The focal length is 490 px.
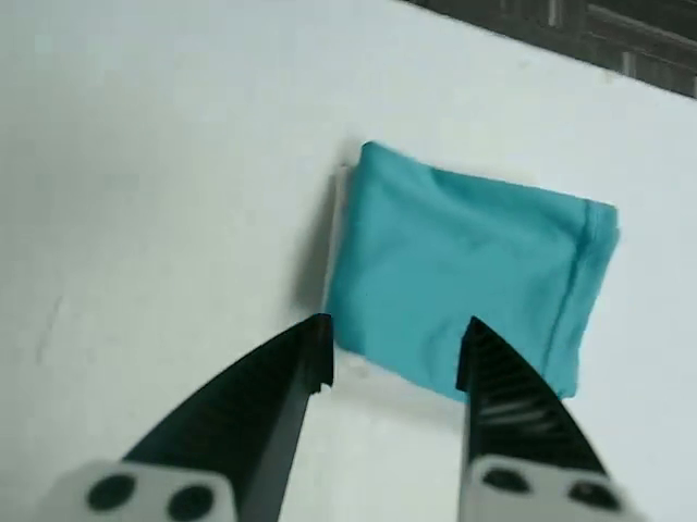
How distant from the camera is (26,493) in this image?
271 mm

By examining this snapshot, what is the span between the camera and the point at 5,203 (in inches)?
11.54

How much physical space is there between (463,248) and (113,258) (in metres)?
0.215

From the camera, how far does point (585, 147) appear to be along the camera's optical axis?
389 mm

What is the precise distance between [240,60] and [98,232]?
14.8cm

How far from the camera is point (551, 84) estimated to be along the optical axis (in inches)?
15.43

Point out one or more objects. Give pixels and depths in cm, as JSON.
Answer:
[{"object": "teal shirt", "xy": [468, 283], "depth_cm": 30.4}]

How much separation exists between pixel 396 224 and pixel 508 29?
117.4cm

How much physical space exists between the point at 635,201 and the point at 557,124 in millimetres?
88

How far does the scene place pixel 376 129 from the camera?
13.82 inches

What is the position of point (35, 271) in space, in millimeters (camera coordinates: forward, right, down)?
(290, -191, 6)

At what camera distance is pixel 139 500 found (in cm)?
7.0

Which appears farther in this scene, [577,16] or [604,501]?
[577,16]

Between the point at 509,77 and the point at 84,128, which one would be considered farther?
the point at 509,77

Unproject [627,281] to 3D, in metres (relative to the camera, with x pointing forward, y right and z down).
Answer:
(0.377, 0.204, 0.015)

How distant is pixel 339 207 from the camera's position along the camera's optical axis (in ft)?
1.073

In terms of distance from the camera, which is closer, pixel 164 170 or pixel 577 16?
pixel 164 170

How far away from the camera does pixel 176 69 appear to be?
12.94 inches
